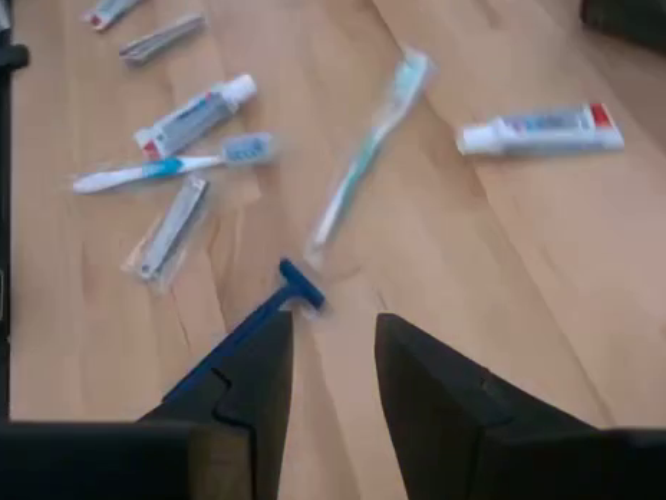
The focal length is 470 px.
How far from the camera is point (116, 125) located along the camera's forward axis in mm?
373

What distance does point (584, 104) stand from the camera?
33.0 cm

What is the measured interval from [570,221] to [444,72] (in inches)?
5.69

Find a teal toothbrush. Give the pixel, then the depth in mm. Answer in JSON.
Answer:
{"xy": [368, 140], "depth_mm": 334}

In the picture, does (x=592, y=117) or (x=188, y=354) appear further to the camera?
(x=592, y=117)

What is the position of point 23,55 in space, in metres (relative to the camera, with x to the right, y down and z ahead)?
(-0.294, -0.185, 0.421)

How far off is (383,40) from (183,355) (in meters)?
0.284

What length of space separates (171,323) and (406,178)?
183 mm

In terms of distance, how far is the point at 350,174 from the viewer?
0.316 m

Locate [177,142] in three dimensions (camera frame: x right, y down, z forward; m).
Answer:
(-0.119, -0.081, 0.348)

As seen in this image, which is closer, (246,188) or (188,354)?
(188,354)

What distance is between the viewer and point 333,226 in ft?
1.020

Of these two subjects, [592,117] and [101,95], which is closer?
[592,117]

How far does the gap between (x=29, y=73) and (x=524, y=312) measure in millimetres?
463

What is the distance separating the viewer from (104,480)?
0.034m

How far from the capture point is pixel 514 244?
29.2 centimetres

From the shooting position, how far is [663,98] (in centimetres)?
32.5

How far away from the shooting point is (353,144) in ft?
1.108

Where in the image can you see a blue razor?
[253,326]
